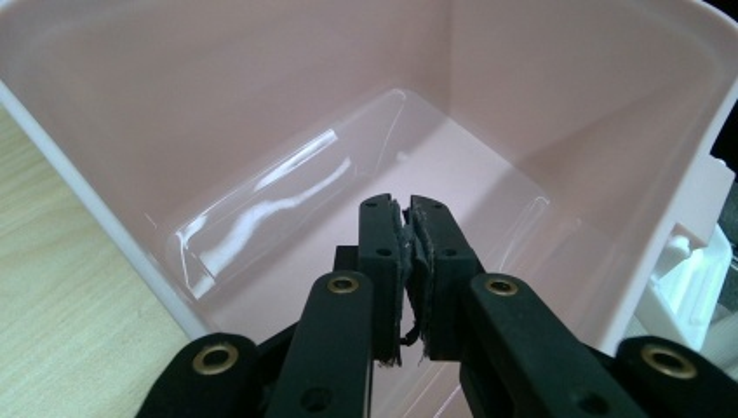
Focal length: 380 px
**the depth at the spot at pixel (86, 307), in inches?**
I'd say 7.0 inches.

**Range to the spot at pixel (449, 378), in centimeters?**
The camera is 18.8 centimeters from the spot at pixel (449, 378).

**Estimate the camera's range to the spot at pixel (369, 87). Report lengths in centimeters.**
Maybe 28.0 centimeters.

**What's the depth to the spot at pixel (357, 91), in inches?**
Its depth is about 10.9 inches.

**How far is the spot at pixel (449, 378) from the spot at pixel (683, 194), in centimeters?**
Straight line: 13.3 centimeters.

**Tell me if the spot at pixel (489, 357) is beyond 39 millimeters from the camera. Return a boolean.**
True

